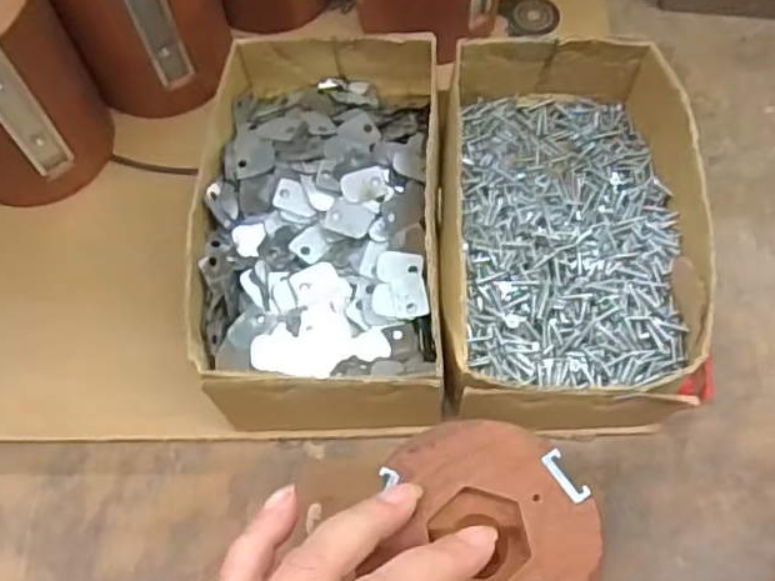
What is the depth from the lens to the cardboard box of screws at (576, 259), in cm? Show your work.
Opposite edges: (576, 40), (576, 429)
Real size across the view ≈ 18.4 cm
Apparent size = 429 - 40 = 389 px
Focal length ≈ 740 px
Depth = focal length × real size / apparent size = 740 × 18.4 / 389 = 35.0 cm
